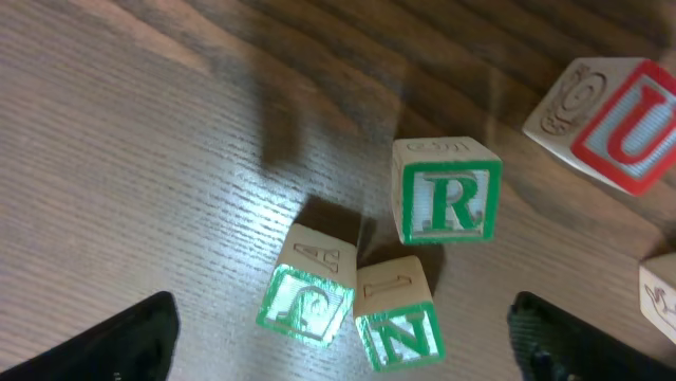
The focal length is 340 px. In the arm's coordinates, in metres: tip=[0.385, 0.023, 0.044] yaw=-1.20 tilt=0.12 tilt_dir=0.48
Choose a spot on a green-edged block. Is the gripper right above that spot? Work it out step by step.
Green-edged block: at (306, 306)
Going straight down, the gripper lands at: (340, 228)
Offset right in the picture ≈ -0.011 m
Offset up in the picture ≈ -0.017 m
Picture right, in the arm's axes = (cos(yaw), sin(yaw)) = (cos(-1.20), sin(-1.20)) = (0.362, -0.932)
Picture up, in the arm's axes = (-sin(yaw), cos(yaw)) = (0.932, 0.362)
Move = offset right × picture right + offset up × picture up = -0.011 × (0.362, -0.932) + (-0.017) × (0.932, 0.362) = (-0.020, 0.004) m
Target = tip + move = (0.385, 0.023) + (-0.020, 0.004) = (0.365, 0.027) m
Length of the move = √((-0.020)² + 0.004²) = 0.02040 m
Lined up (within 0.02 m)? 0.02040 ≥ 0.02, so no
